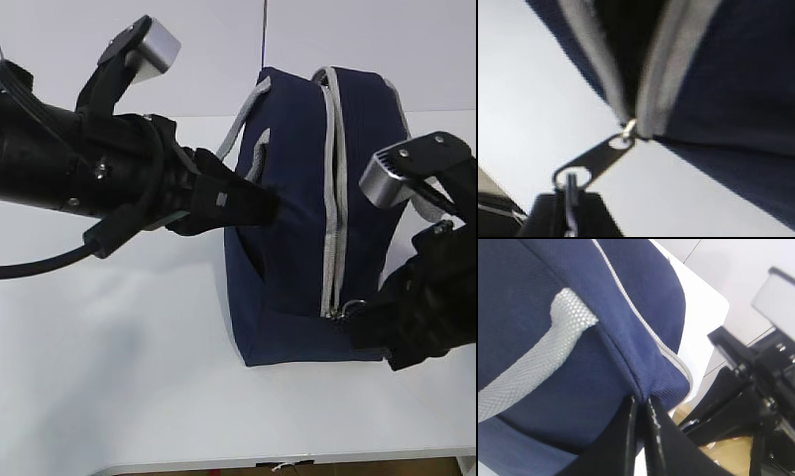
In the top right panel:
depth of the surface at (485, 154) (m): 0.26
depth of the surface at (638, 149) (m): 0.25
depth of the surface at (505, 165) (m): 0.25
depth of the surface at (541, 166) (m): 0.25
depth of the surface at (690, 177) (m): 0.24
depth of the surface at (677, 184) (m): 0.24
